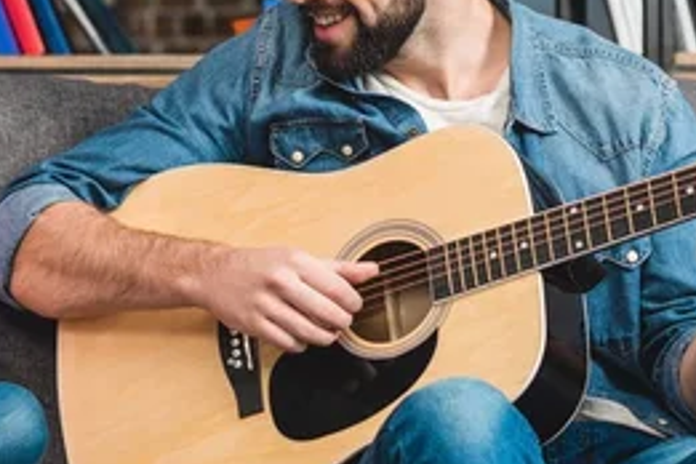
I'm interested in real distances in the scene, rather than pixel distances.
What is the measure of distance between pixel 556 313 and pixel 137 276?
416 mm

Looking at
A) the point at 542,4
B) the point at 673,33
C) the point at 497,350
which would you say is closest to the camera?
the point at 497,350

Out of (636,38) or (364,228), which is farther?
(636,38)

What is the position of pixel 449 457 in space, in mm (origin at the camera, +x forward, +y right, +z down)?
(2064, 84, 187)

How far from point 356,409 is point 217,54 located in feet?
1.62

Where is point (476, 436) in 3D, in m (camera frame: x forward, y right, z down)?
(2.07, 0.11, 0.17)

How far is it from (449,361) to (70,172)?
51 cm

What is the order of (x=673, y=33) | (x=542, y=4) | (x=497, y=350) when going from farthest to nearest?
(x=542, y=4)
(x=673, y=33)
(x=497, y=350)

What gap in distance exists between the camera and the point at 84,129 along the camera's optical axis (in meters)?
2.73

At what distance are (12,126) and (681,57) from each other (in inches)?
39.0

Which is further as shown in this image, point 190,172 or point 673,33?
point 673,33

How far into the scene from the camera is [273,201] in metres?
2.47

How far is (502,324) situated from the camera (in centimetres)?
231

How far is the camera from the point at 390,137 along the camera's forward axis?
2532mm

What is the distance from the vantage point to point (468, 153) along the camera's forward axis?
2.40m

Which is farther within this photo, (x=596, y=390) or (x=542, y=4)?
(x=542, y=4)

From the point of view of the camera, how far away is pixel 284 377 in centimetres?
236

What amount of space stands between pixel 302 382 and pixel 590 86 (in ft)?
1.51

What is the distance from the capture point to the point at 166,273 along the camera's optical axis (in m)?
2.40

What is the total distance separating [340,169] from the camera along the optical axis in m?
2.50

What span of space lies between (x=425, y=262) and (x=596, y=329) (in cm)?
22

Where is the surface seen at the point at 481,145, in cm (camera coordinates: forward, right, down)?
(240, 13, -8)

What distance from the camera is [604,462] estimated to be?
2394mm
